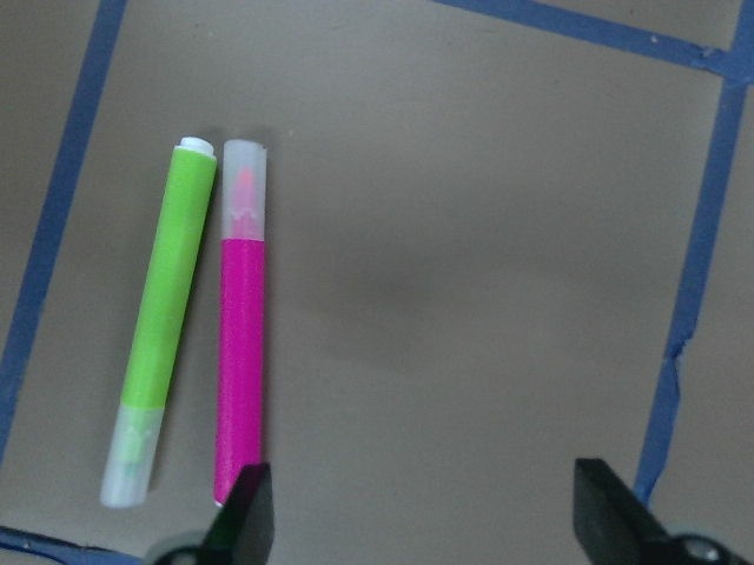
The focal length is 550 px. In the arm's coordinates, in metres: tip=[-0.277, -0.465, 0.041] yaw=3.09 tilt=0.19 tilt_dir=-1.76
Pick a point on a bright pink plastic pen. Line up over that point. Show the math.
Bright pink plastic pen: at (244, 159)
Going straight down, the gripper lands at: (408, 445)
Gap right in the image ≈ -0.059 m
Gap up in the image ≈ 0.106 m
Image right, in the arm's axes = (cos(yaw), sin(yaw)) = (cos(3.09), sin(3.09)) = (-0.999, 0.052)
Image up, in the arm's axes = (-sin(yaw), cos(yaw)) = (-0.052, -0.999)
Move = gap right × image right + gap up × image up = -0.059 × (-0.999, 0.052) + 0.106 × (-0.052, -0.999) = (0.053, -0.109) m
Goal = tip + move = (-0.277, -0.465) + (0.053, -0.109) = (-0.224, -0.574) m
Length of the move = √(0.053² + (-0.109)²) = 0.121 m
Lined up before the move (within 0.02 m)? 0.121 ≥ 0.02, so no
